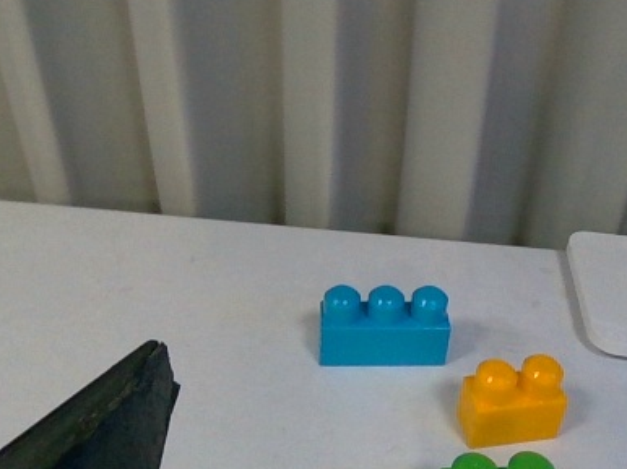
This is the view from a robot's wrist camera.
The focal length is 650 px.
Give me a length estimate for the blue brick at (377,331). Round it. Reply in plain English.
Approximately 9 centimetres.
